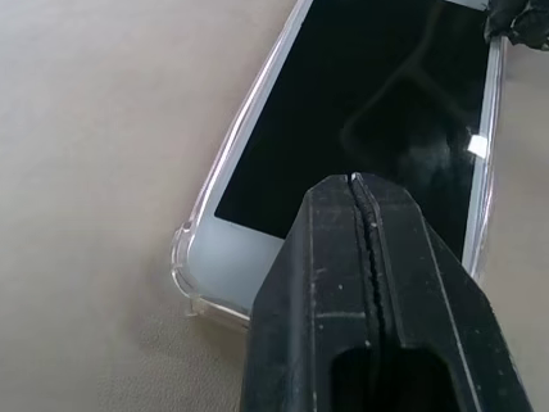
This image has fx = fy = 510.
1. Which is the more faraway one, the surface at (x=125, y=313) or the surface at (x=250, y=114)?
surface at (x=250, y=114)
2. For this image, determine the depth of the white smartphone located at (x=373, y=107). Measure in millimetres. A rough figure will do. Leave out the unit.
122
3. Can you tell how far the surface at (x=421, y=155) is from the camera? Measure in millimetres. A rough figure will do. Leave out the unit.
116
4. How far from the surface at (x=125, y=313) is the white smartphone located at (x=373, y=107)? Measure in millimetres. A rough figure will do. Leave out the unit.
73
5. What's the camera depth reading for the surface at (x=331, y=13)? Measure in millimetres. A rough figure will do. Leave out the unit.
137
